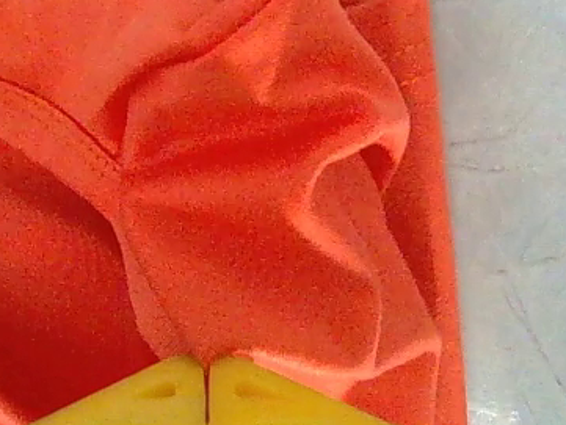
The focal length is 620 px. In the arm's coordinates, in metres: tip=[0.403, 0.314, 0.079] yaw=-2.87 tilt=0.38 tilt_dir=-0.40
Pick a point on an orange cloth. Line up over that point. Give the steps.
Orange cloth: at (235, 251)
Where the gripper would land: (223, 359)
Gap right in the picture ≈ -0.001 m
Gap up in the picture ≈ 0.014 m
Picture right, in the arm's axes = (cos(yaw), sin(yaw)) = (cos(-2.87), sin(-2.87)) = (-0.963, -0.268)
Picture up, in the arm's axes = (-sin(yaw), cos(yaw)) = (0.268, -0.963)
Move = gap right * picture right + gap up * picture up = -0.001 * (-0.963, -0.268) + 0.014 * (0.268, -0.963) = (0.005, -0.013) m
Goal = tip + move = (0.403, 0.314) + (0.005, -0.013) = (0.408, 0.301) m
Distance to move = sqrt(0.005^2 + (-0.013)^2) = 0.014 m
Lined up before the move (within 0.02 m)? 0.014 < 0.02, so yes
